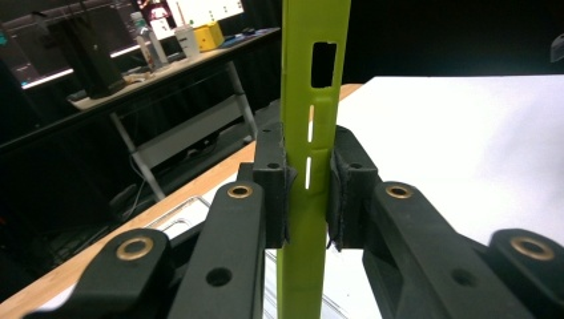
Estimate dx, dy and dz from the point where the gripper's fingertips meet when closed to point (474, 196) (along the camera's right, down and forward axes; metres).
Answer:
(0.192, 0.036, 0.189)

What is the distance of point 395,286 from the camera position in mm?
73

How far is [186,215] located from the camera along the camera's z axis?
40.9 cm

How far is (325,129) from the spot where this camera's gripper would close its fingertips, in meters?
0.023

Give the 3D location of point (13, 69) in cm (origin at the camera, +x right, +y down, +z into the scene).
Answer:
(-106.1, -35.6, 113.6)

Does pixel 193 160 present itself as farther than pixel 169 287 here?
Yes

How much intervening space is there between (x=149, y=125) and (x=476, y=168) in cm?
170.1

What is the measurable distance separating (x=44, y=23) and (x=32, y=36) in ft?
0.837

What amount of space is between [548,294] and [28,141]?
1095 millimetres

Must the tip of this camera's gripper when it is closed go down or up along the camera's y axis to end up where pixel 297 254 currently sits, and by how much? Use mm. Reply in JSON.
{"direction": "down", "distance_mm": 33}

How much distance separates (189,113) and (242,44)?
77.0 centimetres

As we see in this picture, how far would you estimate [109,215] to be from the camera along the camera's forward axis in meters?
1.393

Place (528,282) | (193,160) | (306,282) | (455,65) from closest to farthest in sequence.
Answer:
(528,282)
(306,282)
(455,65)
(193,160)

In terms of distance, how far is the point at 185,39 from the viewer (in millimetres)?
1260

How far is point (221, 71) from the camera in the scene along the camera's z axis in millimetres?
1924

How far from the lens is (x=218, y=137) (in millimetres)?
2220

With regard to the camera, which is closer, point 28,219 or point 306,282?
point 306,282

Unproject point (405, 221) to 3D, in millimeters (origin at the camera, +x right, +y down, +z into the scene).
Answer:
(28, 14, 65)

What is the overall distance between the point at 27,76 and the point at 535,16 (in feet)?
5.642

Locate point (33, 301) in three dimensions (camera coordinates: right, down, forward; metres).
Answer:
(-0.320, 0.182, 0.370)

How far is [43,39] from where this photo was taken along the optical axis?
1164 mm

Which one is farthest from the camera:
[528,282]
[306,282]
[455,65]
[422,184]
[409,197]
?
[455,65]

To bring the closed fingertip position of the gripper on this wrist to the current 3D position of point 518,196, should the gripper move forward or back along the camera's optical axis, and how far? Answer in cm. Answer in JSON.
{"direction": "forward", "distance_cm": 17.4}

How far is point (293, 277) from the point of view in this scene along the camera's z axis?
0.367 ft

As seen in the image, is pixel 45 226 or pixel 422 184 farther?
pixel 45 226

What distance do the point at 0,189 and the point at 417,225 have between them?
188.2cm

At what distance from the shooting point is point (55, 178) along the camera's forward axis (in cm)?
132.5
